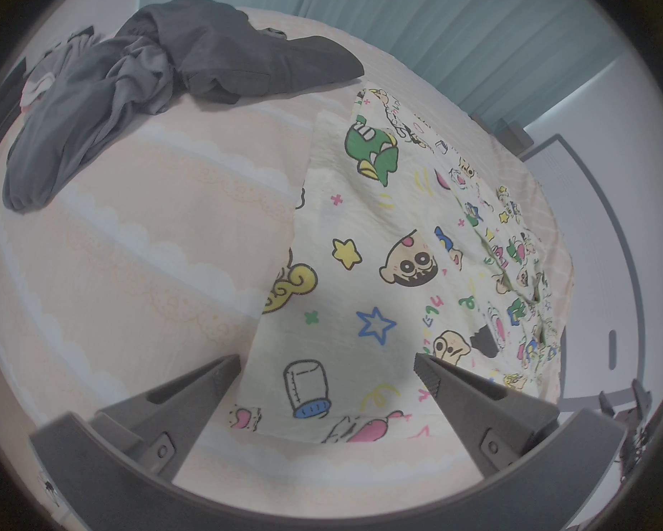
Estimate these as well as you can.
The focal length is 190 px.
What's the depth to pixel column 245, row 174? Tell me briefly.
It's about 111 mm away.
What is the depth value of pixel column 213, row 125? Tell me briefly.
That's 112 mm.
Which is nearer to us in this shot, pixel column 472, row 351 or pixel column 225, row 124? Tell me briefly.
Closer: pixel column 225, row 124
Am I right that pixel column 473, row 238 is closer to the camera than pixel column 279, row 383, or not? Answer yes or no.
no
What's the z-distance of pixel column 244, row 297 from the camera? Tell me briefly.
Somewhere near 89 mm.
